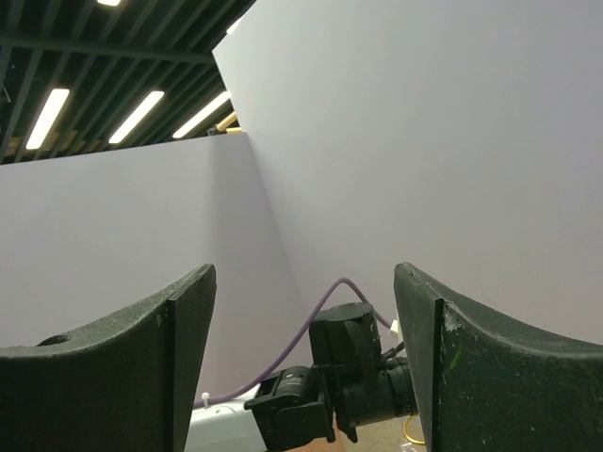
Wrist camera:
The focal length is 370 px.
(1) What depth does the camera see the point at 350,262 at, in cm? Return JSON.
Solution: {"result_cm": 101.8}
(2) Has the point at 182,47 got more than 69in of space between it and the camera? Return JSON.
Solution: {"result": true}
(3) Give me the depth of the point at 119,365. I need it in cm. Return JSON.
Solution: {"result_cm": 7.3}
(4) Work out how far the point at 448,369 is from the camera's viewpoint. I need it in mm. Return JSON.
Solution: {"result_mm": 93}
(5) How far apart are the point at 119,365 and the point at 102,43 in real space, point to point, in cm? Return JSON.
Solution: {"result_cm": 274.0}
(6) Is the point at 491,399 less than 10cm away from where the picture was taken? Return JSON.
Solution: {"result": true}
